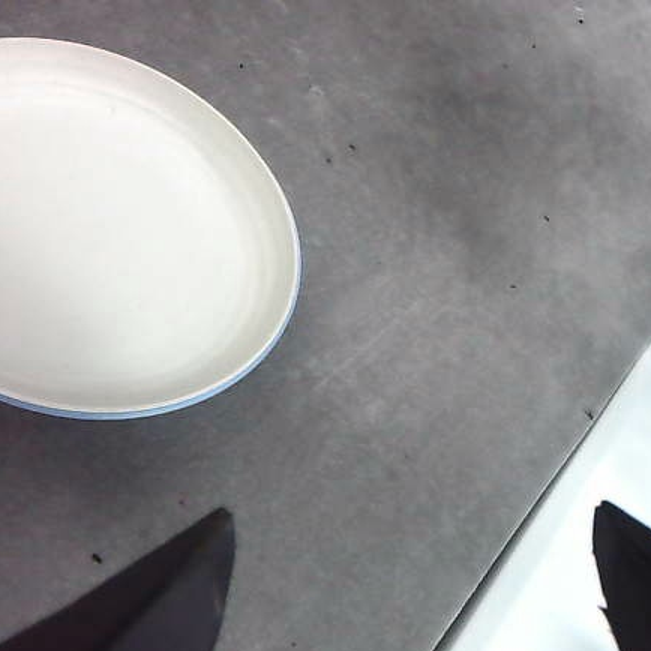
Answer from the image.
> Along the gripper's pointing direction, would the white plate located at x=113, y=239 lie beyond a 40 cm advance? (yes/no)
no
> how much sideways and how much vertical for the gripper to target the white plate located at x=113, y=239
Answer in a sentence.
To center the white plate located at x=113, y=239 on the tool axis, the gripper moves 15.2 cm left and 0.8 cm up.
